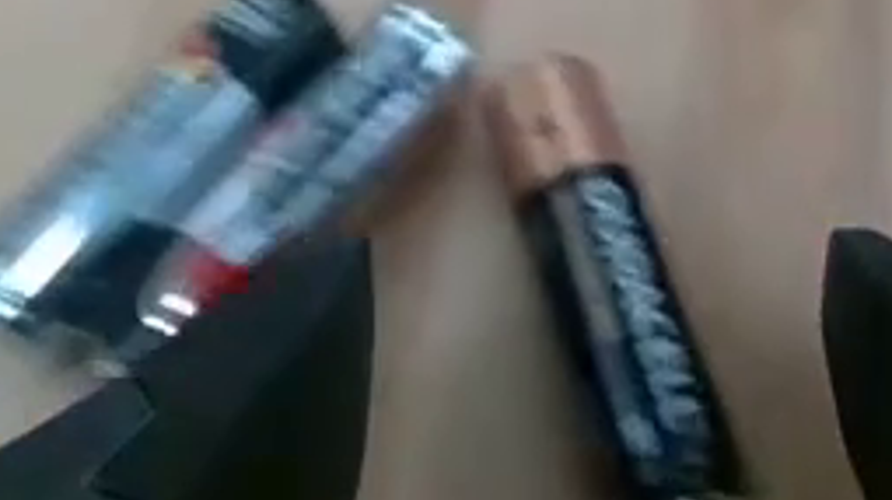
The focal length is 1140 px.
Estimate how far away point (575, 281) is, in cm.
11.1
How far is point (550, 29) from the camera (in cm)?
13.9
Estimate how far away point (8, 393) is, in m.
0.12
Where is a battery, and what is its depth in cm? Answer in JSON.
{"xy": [578, 201], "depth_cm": 11.5}
